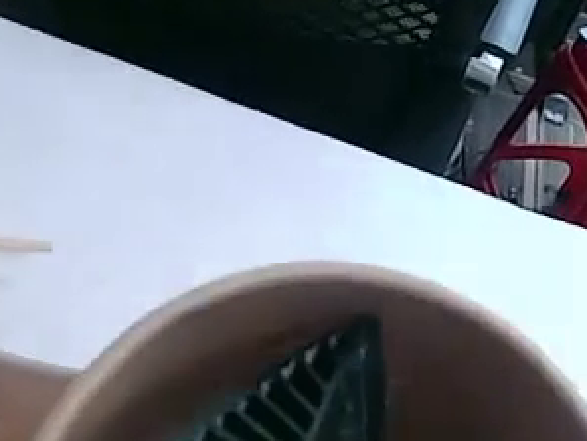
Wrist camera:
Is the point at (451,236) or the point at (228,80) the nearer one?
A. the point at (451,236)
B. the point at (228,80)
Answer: A
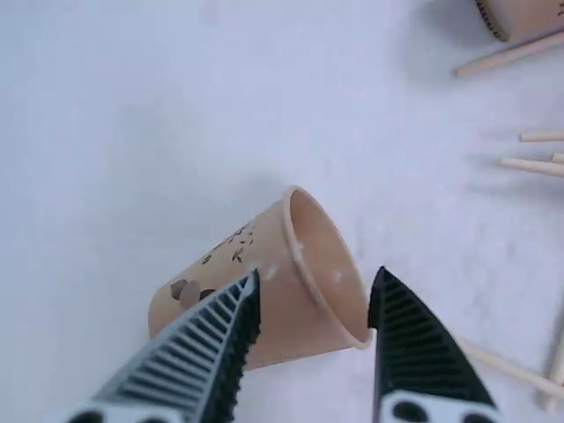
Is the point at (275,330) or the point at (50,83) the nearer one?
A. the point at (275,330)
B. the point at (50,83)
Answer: A
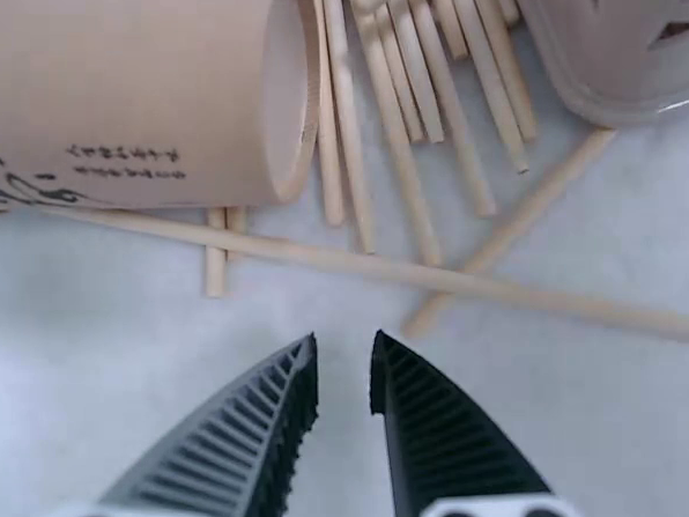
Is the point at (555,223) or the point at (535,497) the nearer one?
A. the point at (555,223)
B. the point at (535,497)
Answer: B
